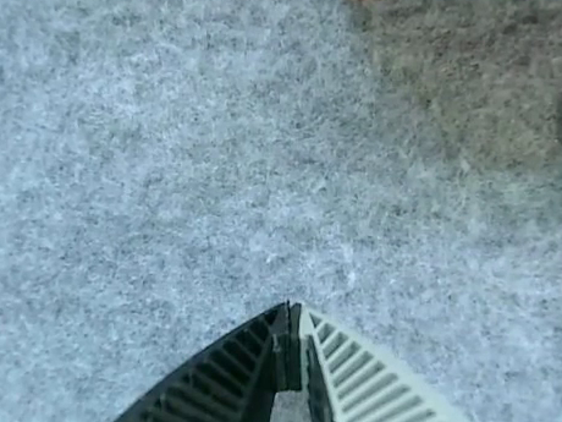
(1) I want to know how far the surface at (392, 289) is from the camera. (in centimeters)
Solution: It's about 12.2 cm away.
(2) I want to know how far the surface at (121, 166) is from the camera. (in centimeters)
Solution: It's about 13.0 cm away.
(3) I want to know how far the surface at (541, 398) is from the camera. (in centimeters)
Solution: It's about 11.7 cm away.
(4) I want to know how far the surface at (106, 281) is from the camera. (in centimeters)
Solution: It's about 13.0 cm away.
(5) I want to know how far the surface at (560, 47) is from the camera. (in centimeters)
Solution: It's about 11.9 cm away.
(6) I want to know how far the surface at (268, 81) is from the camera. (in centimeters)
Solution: It's about 12.7 cm away.
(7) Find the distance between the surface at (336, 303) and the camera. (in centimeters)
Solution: I'd estimate 12.4 cm.
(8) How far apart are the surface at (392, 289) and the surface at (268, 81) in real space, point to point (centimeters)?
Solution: Estimated: 5.5 cm.
